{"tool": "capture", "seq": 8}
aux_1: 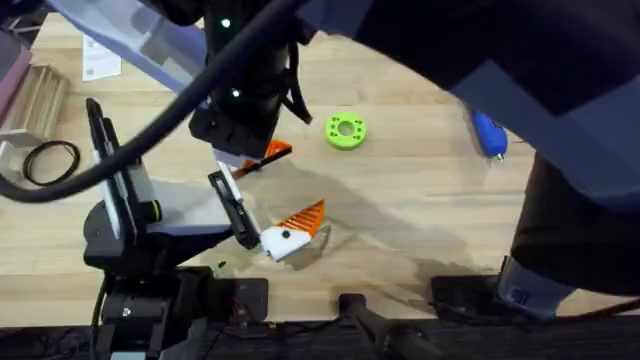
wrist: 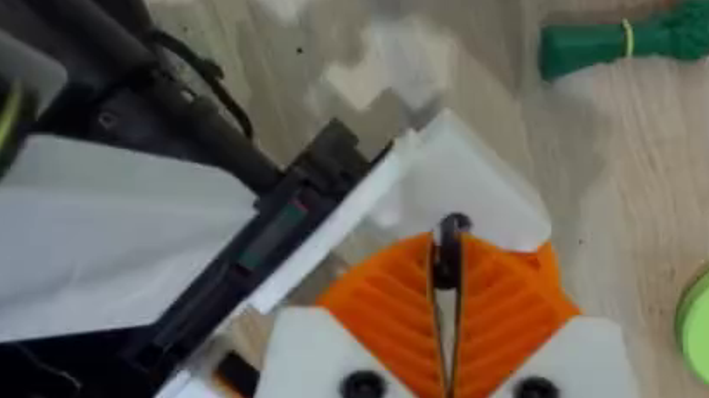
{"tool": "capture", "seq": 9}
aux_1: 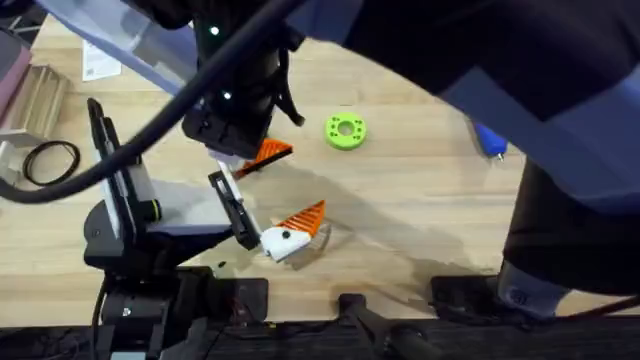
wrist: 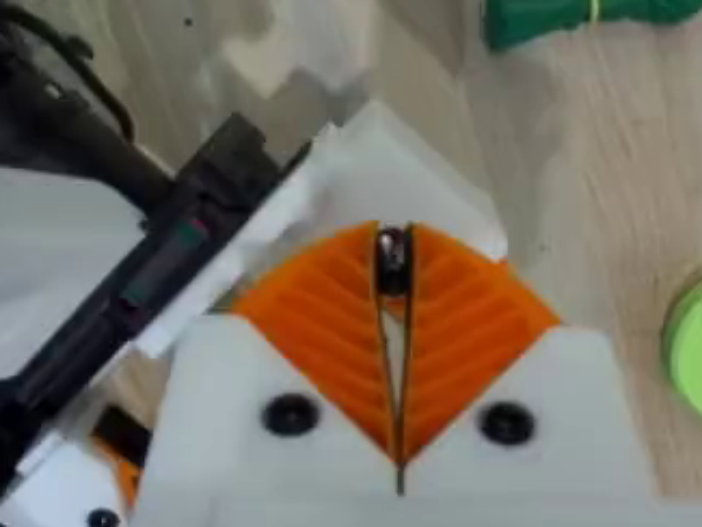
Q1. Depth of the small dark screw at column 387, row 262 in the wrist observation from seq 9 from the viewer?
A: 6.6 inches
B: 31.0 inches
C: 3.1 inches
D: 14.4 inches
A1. A

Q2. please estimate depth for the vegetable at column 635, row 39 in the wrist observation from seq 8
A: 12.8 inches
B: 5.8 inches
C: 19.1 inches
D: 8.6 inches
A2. A

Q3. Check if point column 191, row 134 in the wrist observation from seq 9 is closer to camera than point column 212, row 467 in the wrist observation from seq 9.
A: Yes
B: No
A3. B

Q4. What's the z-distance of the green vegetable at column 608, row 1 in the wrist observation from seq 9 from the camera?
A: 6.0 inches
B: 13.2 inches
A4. B

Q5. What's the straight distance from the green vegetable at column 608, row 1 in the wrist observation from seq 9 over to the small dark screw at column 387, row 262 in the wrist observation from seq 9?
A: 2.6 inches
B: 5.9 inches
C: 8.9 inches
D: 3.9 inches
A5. C

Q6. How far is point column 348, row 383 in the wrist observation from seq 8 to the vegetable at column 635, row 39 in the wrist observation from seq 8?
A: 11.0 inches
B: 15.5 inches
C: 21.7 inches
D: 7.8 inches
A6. A

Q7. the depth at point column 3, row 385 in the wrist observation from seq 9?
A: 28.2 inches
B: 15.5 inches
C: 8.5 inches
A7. C

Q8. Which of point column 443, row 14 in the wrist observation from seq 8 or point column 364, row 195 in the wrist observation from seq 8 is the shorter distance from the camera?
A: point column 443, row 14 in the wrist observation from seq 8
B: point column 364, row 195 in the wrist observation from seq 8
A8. B

